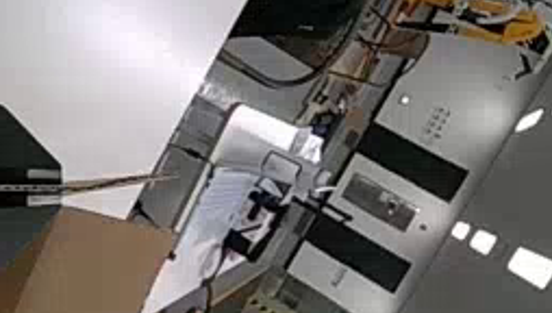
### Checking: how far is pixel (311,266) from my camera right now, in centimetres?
Around 999.9 centimetres.

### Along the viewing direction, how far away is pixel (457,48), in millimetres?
Around 9623 millimetres.

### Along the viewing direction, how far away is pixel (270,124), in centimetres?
Around 131.9 centimetres.

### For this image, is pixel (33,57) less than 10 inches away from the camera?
No.

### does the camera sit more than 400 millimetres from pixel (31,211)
No.

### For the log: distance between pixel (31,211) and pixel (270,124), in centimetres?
Around 116.4 centimetres.

